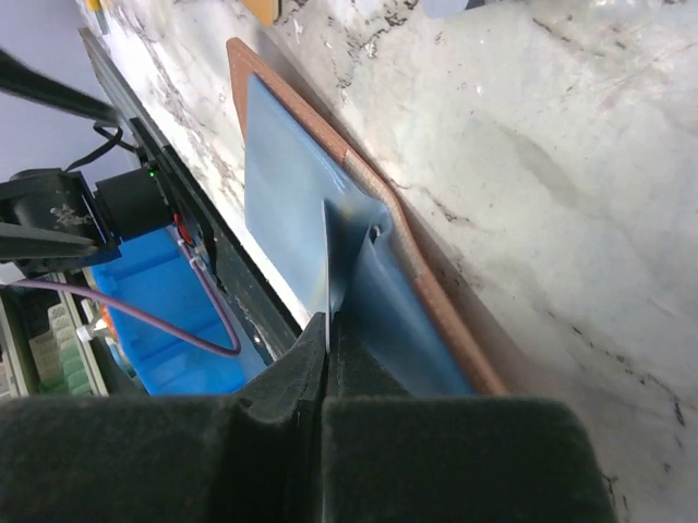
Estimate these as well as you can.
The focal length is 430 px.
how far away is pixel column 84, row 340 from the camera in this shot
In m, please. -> Around 0.815 metres.
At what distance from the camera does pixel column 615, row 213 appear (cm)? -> Around 7.1 centimetres.
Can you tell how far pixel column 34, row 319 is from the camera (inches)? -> Around 92.5 inches.
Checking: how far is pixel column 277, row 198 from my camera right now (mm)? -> Around 173 millimetres.
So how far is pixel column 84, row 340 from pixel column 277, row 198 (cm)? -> Around 82.3 centimetres.
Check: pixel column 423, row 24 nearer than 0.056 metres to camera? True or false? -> False.
